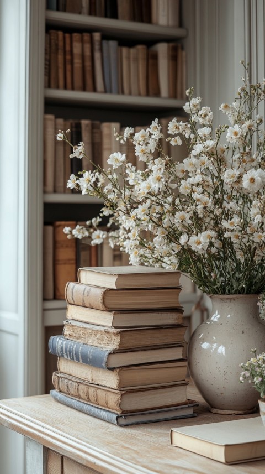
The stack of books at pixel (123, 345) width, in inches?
9.5 inches.
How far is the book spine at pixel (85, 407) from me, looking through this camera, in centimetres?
178.5 centimetres.
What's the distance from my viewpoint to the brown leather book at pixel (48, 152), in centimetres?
275.6 centimetres.
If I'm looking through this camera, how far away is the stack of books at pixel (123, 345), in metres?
1.729 metres.
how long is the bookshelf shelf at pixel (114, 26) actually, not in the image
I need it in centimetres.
40.7 centimetres.
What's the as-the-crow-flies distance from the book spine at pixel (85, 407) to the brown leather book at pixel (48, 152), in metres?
1.119 metres.
